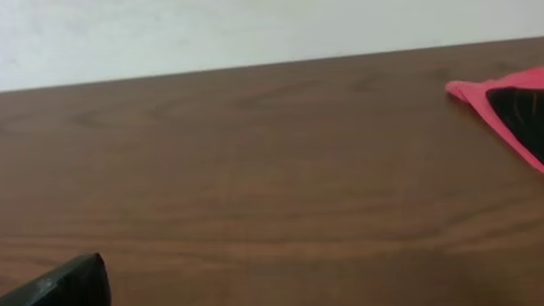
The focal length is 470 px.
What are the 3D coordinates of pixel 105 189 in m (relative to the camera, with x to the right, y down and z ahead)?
(-0.149, 0.032, 0.457)

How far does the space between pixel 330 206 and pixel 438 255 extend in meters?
0.096

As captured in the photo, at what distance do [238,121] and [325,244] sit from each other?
21.6 cm

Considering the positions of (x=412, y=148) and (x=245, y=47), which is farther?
(x=245, y=47)

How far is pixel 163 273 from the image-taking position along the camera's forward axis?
1.160ft

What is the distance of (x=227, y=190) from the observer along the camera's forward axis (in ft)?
1.370

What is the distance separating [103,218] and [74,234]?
2.4 cm

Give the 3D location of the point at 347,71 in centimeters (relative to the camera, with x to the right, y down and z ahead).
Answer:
(9.4, -10.0, 57.1)

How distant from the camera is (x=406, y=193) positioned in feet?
1.207

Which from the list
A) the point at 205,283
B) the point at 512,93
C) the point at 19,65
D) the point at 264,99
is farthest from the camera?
the point at 19,65

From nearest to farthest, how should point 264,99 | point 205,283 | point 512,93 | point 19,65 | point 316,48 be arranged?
point 205,283, point 512,93, point 264,99, point 316,48, point 19,65

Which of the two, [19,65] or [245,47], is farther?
[19,65]

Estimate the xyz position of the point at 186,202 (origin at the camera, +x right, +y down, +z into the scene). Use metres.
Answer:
(-0.070, 0.041, 0.416)

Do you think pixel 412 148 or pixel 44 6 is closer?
pixel 412 148

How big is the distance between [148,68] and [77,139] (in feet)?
0.477

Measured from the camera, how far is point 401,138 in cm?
43.0

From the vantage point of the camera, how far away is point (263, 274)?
0.331m

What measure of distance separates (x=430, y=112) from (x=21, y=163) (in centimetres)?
42.5

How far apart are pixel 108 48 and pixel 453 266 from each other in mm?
514

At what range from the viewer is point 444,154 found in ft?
1.307

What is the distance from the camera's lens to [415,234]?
330 mm

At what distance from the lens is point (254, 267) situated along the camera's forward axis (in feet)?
1.107

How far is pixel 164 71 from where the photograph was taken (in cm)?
64.3
